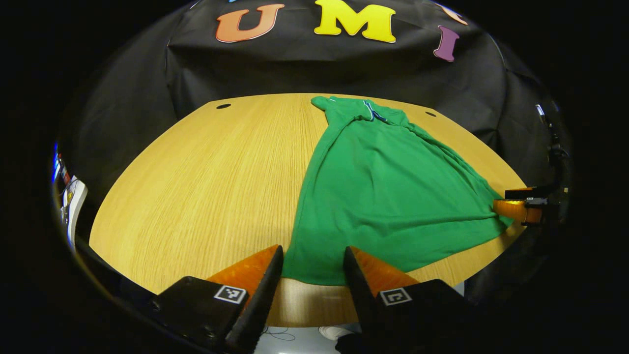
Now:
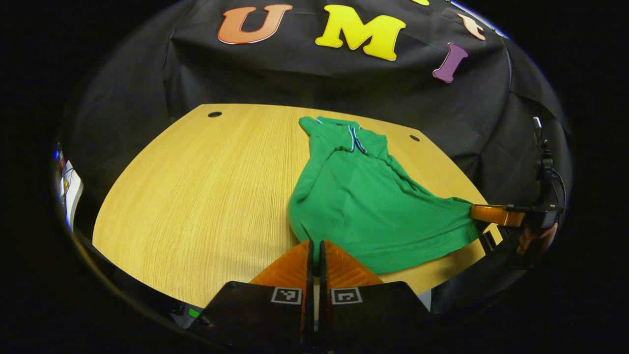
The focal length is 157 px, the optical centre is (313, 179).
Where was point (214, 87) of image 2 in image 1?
[219, 83]
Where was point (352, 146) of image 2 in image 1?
[371, 116]
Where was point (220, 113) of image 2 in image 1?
[229, 104]
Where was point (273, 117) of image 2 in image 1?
[284, 102]
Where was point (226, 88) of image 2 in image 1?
[231, 82]
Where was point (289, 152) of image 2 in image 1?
[306, 125]
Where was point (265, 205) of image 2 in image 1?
[284, 172]
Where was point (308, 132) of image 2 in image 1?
[323, 108]
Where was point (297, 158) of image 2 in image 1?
[314, 127]
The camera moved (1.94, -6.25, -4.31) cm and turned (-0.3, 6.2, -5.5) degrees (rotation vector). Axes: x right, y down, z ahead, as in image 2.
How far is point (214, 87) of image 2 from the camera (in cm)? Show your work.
Same point in image 1: (219, 83)
Lens distortion: too large to triangulate
Depth by eye ≈ 45.3 cm
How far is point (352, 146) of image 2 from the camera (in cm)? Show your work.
Same point in image 1: (371, 116)
Lens distortion: too large to triangulate
Depth by eye ≈ 40.6 cm
